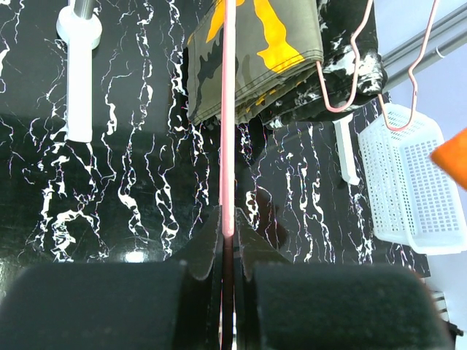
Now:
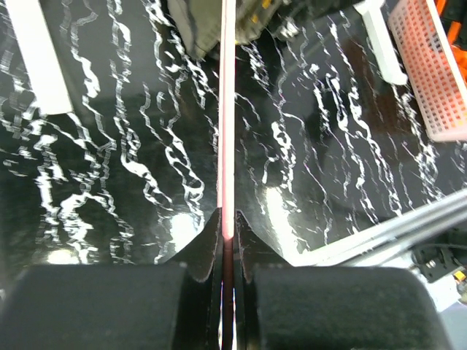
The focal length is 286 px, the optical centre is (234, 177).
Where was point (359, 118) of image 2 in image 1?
[317, 204]
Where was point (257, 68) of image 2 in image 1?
[245, 144]
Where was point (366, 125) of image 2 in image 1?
[322, 211]
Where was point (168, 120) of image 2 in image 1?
[164, 169]
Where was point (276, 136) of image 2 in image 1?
[248, 203]
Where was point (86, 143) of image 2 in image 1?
[93, 170]
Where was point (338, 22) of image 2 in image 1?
[315, 125]
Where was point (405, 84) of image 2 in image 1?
[358, 185]
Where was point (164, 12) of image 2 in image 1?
[183, 84]
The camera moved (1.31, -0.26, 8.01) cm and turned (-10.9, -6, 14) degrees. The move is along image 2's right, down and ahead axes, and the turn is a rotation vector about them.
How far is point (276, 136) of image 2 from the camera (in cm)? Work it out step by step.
Match in image 1: (248, 203)
Lens distortion: small
Corrected for the turn = (248, 203) rotated by (10.9, 6, -14) degrees = (277, 141)
Disparity in y = 141 - 136 = 5 px, too small to triangulate
Estimated depth ≈ 43.5 cm
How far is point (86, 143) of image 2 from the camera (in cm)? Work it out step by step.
Match in image 1: (93, 170)
Lens distortion: small
Corrected for the turn = (93, 170) rotated by (10.9, 6, -14) degrees = (123, 147)
Disparity in x = 123 - 86 = 37 px
Pixels from centre = 123 - 234 = -111 px
Depth = (focal length * move right - pixels from centre * move ahead) / disparity = (286 * 1.31 - (-111) * 8.01) / 37 = (374.66 - (-889.11)) / 37 = 1263.77 / 37 = 34.2 cm
